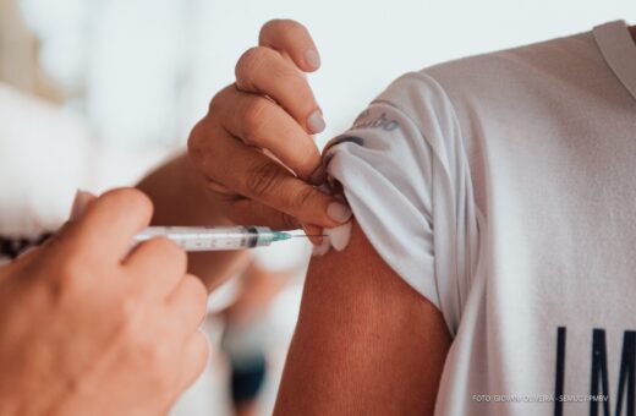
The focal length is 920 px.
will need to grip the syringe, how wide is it 1.1 cm
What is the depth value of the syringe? 43.2 cm
